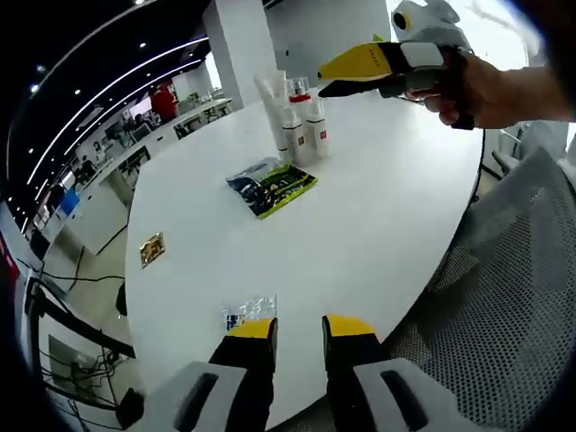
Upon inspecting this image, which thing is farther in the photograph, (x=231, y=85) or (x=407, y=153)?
(x=231, y=85)

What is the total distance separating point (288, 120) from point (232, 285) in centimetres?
27.1

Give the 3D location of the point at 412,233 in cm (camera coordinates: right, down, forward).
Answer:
(15.7, 2.0, 20.8)

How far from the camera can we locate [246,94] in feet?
7.601

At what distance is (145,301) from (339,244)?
300mm

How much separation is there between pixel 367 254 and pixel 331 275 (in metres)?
0.049

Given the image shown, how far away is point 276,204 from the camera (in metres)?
0.295

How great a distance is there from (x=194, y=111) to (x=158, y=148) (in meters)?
0.976

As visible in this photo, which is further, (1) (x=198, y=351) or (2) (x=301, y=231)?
(2) (x=301, y=231)

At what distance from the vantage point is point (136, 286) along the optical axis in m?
0.241

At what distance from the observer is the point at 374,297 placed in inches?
6.63

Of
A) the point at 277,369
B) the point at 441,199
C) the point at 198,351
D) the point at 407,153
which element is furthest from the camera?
the point at 407,153

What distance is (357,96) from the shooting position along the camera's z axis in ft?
2.559

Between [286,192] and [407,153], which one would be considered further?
[407,153]

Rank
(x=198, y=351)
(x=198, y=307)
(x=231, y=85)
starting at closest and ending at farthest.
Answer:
(x=198, y=351)
(x=198, y=307)
(x=231, y=85)

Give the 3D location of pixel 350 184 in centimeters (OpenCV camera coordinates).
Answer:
(10.0, -5.2, 29.8)

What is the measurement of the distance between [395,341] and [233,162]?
468 millimetres

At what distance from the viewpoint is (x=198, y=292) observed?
0.707ft

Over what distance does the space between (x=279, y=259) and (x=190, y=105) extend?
442.7 centimetres

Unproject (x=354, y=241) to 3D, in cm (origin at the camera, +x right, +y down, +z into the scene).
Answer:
(8.0, 3.0, 22.2)

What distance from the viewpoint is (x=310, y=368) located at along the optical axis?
13.3 centimetres

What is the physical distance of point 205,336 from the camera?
172 mm

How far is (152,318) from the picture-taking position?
196mm
